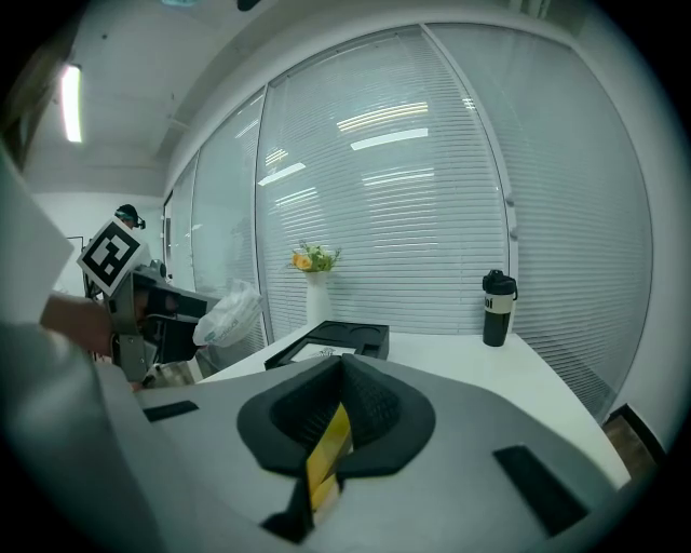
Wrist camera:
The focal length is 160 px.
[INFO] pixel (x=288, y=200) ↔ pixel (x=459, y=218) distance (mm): 690
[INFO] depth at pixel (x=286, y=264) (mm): 733
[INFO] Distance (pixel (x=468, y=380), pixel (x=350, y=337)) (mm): 280
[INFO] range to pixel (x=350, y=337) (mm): 377
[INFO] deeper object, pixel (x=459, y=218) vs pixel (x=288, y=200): pixel (x=288, y=200)
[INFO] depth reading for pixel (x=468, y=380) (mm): 254
